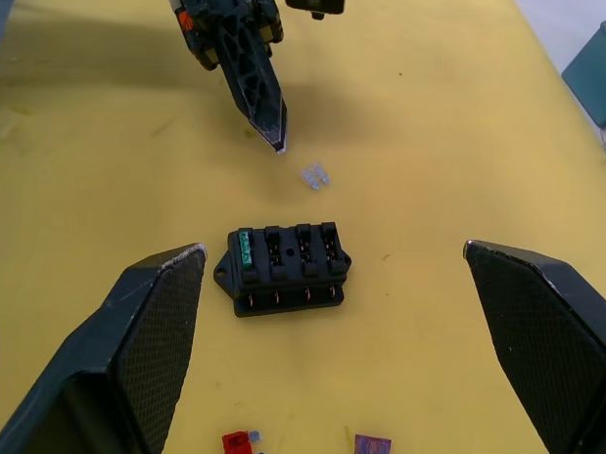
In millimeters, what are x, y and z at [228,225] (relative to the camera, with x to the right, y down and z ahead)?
(-48, -1, 247)

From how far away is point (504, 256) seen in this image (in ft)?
0.28

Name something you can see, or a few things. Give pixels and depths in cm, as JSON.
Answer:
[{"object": "fuse box", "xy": [285, 270], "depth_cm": 20.7}, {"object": "green fuse", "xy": [246, 248], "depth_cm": 20.4}, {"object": "flat red fuse", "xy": [241, 442], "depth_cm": 18.4}]

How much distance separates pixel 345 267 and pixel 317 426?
0.09 m

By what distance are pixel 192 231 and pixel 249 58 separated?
0.381 ft

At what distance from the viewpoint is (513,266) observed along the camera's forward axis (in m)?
0.08

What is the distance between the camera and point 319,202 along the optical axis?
0.885 ft

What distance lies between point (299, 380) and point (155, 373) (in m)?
0.15

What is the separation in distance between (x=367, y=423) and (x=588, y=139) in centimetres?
36.7

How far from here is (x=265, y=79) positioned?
0.24 m

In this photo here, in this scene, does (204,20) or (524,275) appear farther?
(204,20)

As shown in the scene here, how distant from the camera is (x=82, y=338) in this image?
61 mm

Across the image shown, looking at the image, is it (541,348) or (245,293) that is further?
(245,293)

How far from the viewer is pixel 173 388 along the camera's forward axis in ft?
0.26

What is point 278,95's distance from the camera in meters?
0.25

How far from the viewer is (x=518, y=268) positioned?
8.0 centimetres

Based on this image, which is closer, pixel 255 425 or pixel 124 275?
pixel 124 275

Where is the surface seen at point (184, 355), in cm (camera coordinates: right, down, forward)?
(-2.7, 2.9, 8.7)
